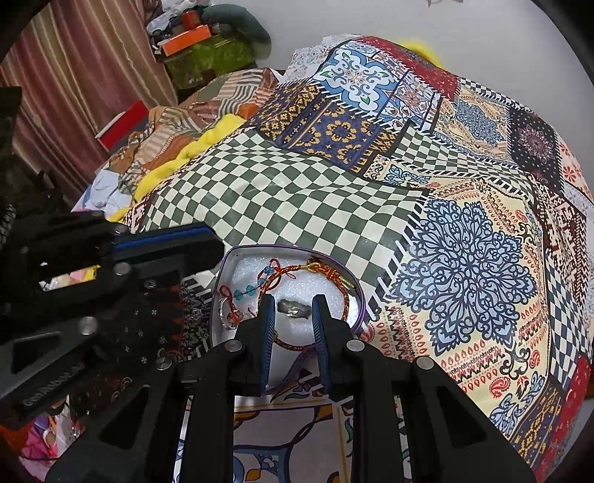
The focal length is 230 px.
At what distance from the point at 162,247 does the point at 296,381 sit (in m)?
0.12

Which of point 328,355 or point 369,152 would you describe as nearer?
point 328,355

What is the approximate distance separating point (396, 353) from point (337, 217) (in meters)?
0.11

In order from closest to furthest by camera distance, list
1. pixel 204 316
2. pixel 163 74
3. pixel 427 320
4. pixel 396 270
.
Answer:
pixel 427 320, pixel 396 270, pixel 204 316, pixel 163 74

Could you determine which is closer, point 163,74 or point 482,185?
point 482,185

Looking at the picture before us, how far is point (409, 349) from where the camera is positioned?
12.6 cm

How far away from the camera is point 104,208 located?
504mm

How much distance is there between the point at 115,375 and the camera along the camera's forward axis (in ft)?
0.45

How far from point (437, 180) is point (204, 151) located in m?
0.33

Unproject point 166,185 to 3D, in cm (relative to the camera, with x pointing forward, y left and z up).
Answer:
(25.0, 15.2, 7.5)

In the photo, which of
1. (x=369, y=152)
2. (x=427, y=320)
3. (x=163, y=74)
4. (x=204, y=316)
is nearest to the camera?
(x=427, y=320)

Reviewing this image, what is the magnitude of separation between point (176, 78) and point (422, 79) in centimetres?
151.6

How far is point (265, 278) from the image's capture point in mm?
154

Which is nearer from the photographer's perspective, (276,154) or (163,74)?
(276,154)

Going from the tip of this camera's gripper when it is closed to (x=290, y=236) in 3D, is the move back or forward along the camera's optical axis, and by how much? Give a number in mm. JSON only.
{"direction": "forward", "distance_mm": 57}

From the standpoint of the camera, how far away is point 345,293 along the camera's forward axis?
0.14m

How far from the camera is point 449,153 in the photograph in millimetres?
252

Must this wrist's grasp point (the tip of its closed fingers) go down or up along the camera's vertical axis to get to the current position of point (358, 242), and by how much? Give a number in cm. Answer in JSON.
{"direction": "up", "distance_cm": 3.9}

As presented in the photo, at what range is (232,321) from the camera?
0.14 meters

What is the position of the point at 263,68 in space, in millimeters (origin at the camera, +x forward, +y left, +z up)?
(658, 97, 652)

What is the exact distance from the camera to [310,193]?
0.20 m

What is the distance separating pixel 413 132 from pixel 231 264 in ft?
1.02

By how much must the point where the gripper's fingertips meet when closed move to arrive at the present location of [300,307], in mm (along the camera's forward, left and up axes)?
(11, -6, -2)

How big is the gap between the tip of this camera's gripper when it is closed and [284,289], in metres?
0.02

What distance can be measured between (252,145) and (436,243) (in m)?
0.24

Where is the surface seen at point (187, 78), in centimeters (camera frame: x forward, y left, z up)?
(106.6, 64.9, 106.2)

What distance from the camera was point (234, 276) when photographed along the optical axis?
0.16m
